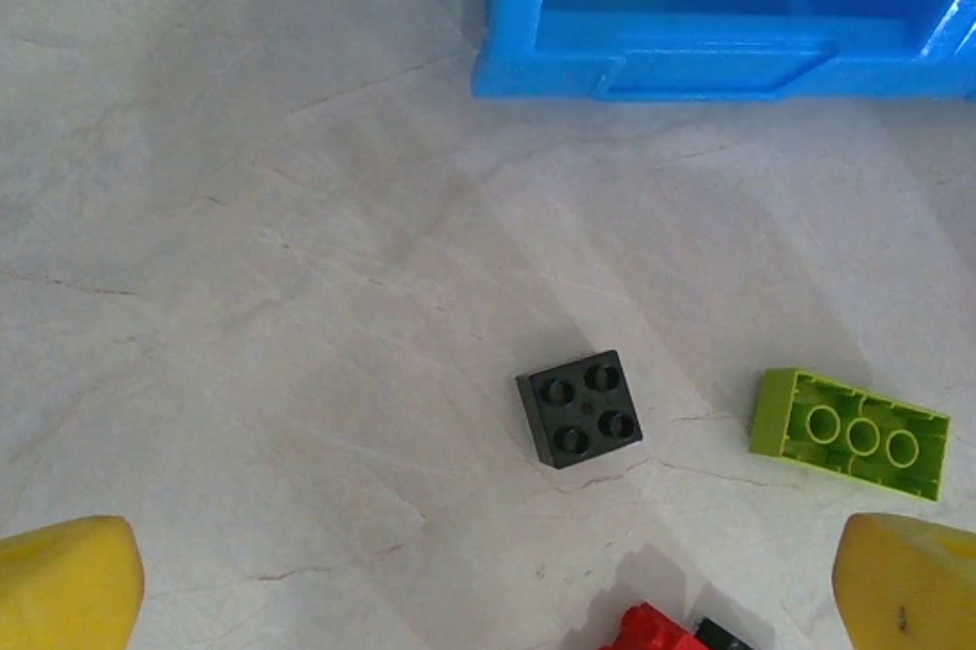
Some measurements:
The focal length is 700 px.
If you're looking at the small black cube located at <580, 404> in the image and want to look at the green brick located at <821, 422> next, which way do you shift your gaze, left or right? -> right
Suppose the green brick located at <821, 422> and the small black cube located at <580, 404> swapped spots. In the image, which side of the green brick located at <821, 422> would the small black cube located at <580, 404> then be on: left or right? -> right
